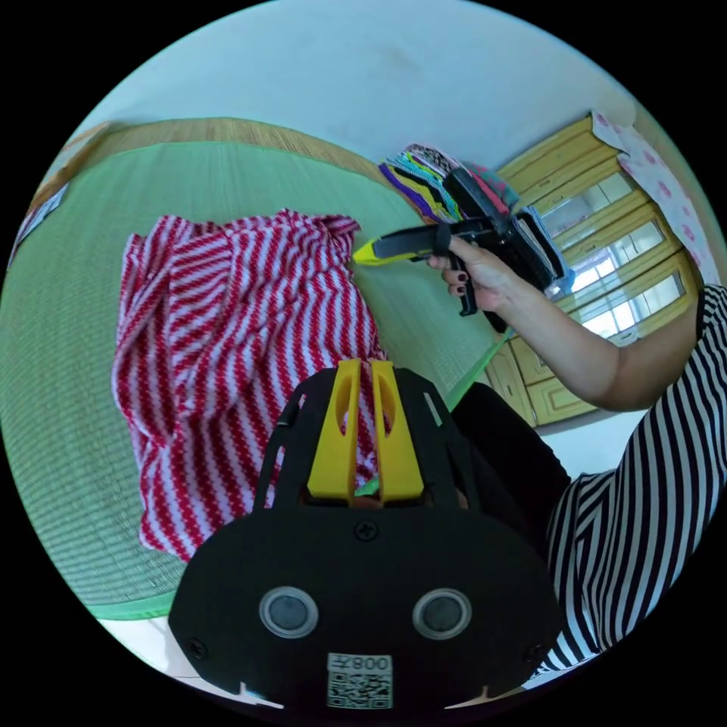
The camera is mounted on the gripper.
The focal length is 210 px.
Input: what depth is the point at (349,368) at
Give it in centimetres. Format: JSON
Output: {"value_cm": 11.4}
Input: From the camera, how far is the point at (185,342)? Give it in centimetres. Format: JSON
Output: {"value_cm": 14.4}
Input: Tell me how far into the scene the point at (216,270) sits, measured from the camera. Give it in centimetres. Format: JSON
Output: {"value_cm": 17.7}
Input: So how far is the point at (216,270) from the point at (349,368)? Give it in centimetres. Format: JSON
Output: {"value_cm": 19.2}
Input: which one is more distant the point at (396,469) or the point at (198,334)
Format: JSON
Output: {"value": "point at (198,334)"}
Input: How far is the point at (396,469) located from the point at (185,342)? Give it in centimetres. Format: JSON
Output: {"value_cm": 19.2}
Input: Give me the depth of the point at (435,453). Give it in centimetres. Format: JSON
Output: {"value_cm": 7.2}
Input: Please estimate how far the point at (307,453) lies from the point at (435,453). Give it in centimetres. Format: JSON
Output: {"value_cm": 4.7}
